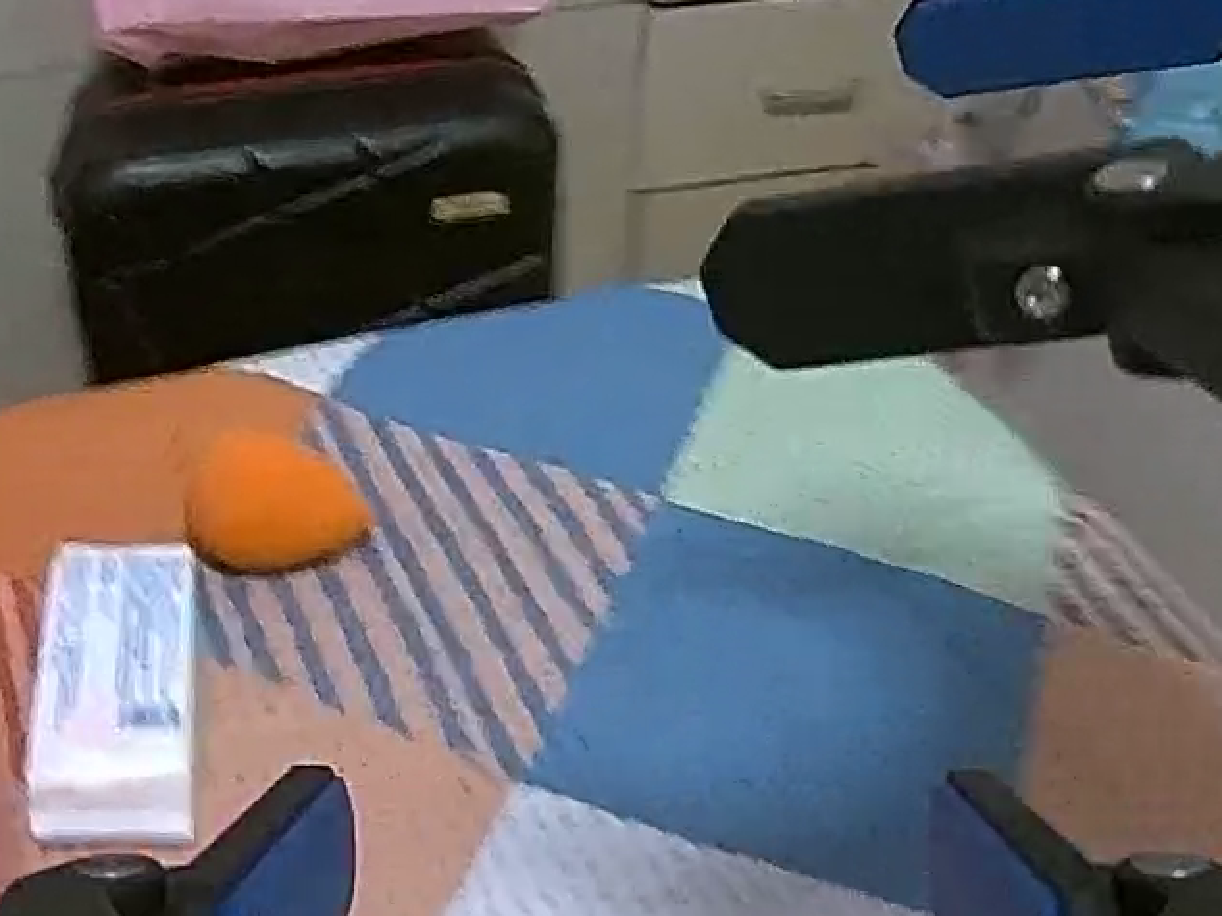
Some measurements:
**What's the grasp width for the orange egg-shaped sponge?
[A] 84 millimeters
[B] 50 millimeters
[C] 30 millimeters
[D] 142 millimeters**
[B]

